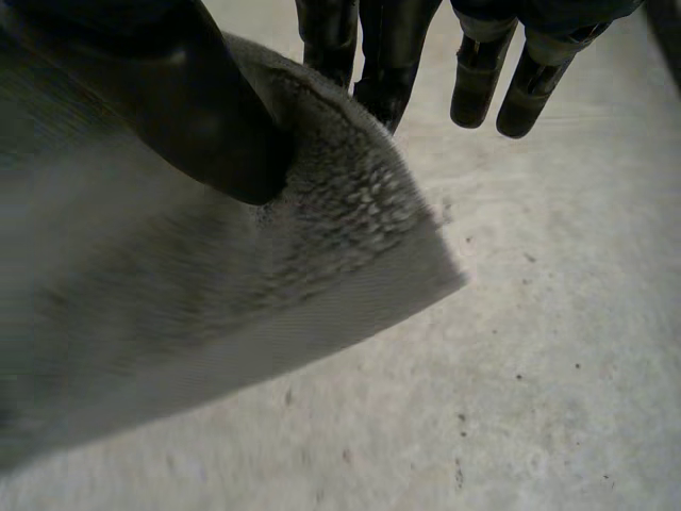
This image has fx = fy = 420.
The spot at pixel (446, 83): more than 18 in from the lens or not? Yes
The spot at pixel (591, 476) is how far from the camera? Round it. Tell me briefly. The camera is 23 in from the spot at pixel (591, 476).
The spot at pixel (460, 155) to the spot at pixel (565, 494), how far? Round it. Tell me briefly. My estimate is 21 in.
